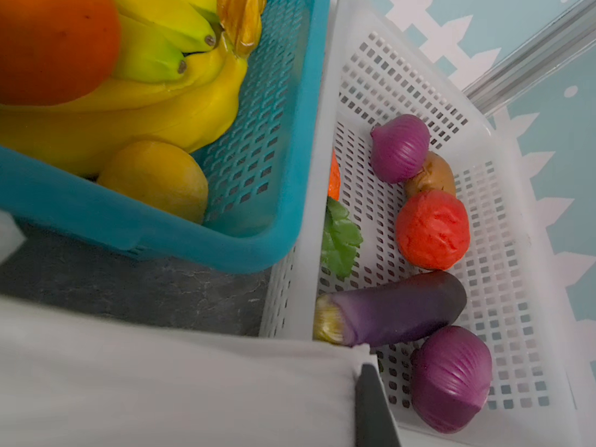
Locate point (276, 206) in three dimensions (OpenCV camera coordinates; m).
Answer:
(-0.009, -0.009, 0.179)

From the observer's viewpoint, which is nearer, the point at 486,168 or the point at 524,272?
the point at 524,272

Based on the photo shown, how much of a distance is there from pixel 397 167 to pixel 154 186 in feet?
0.816

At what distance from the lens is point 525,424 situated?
279 mm

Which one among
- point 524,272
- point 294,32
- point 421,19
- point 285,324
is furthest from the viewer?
point 421,19

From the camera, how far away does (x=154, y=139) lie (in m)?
0.232

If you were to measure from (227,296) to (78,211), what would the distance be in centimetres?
14.3

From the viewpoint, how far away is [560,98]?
36.6cm

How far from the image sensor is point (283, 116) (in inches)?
8.66

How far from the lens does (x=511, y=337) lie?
316 mm

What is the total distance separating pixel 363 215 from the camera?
36.4 centimetres

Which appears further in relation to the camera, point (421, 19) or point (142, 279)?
point (421, 19)

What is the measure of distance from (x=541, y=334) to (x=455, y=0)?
33.8cm

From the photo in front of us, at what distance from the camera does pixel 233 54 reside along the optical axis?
217mm

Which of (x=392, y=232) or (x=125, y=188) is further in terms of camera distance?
(x=392, y=232)

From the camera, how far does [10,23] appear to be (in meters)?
0.156

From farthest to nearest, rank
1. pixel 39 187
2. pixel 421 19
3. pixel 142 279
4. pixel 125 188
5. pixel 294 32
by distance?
pixel 421 19 > pixel 294 32 > pixel 142 279 > pixel 125 188 > pixel 39 187

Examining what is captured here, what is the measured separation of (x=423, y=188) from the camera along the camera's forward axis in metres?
0.382

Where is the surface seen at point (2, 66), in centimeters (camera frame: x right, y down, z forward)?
(-11.7, -6.1, 16.4)

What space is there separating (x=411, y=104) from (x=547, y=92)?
16.6cm

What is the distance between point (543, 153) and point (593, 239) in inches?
4.31

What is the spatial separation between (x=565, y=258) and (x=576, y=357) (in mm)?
82

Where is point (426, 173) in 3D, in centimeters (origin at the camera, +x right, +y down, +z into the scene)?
(14.4, -5.3, 38.6)
